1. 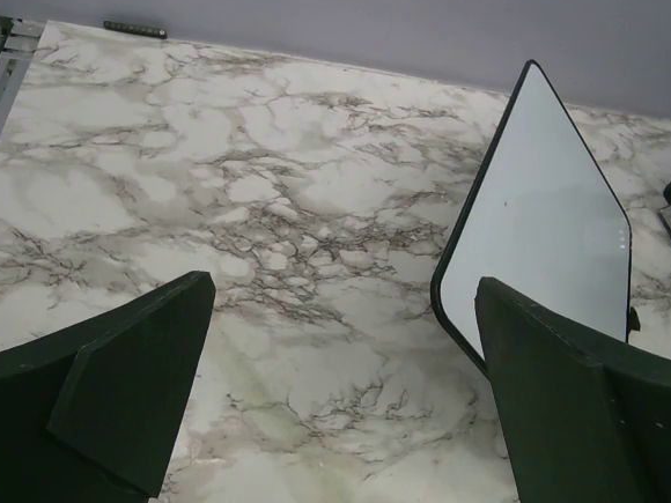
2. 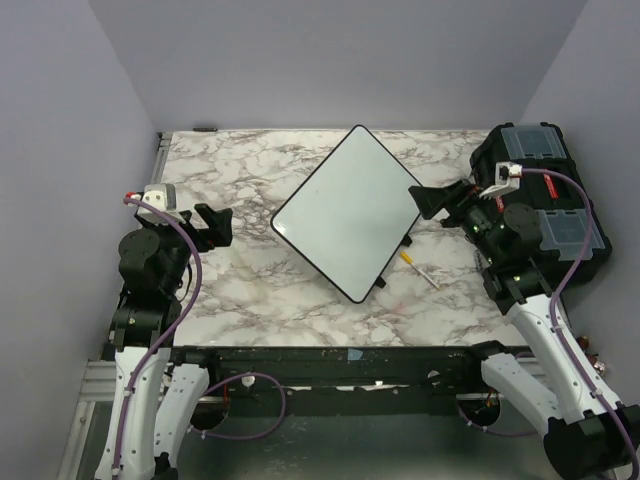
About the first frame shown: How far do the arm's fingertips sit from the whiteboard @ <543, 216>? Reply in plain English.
362 mm from the fingertips.

